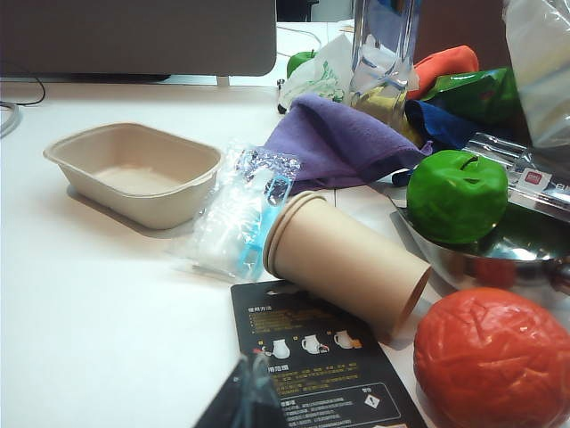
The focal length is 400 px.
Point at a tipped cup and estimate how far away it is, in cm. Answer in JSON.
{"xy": [353, 262], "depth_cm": 25.9}
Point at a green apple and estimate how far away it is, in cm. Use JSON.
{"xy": [455, 193], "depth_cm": 32.0}
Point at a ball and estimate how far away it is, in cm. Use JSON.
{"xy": [493, 356], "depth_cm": 18.5}
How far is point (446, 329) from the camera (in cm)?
20.3
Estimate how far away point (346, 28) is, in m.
1.267
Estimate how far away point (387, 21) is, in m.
0.395
